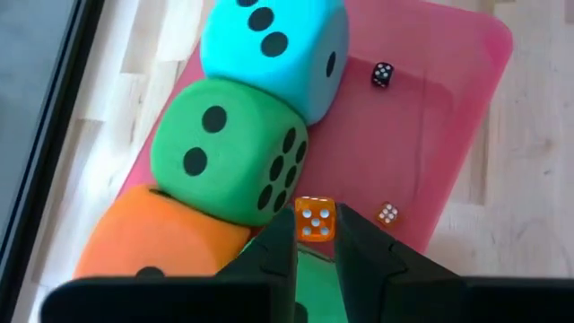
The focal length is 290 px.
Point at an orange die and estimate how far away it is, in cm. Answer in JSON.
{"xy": [316, 211], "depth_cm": 10.4}
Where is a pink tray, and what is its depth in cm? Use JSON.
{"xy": [393, 135], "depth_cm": 21.9}
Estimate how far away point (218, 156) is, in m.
0.165
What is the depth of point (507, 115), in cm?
20.2
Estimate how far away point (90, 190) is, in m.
0.292
